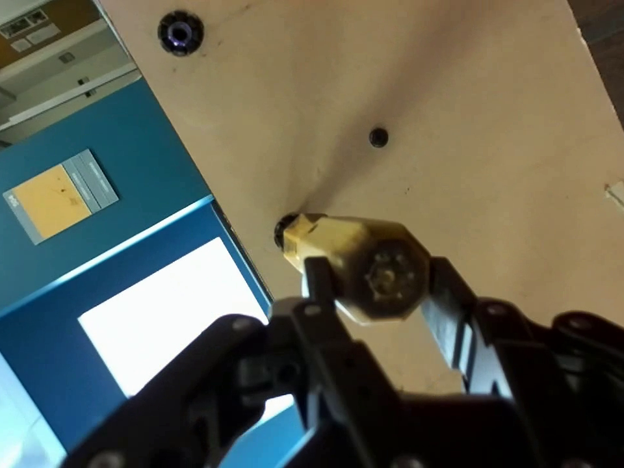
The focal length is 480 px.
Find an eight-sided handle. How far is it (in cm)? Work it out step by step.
Location: (349, 241)
Edges: (346, 315), (356, 218)
Size in pixels = sqrt((356 - 346)**2 + (315 - 218)**2) = 98 px
True size ~ 3.5 cm
Depth = focal length * true size / size in pixels = 480 * 3.5 / 98 = 17.1 cm
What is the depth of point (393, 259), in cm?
15.2
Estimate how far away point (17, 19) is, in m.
3.374
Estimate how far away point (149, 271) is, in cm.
313.4
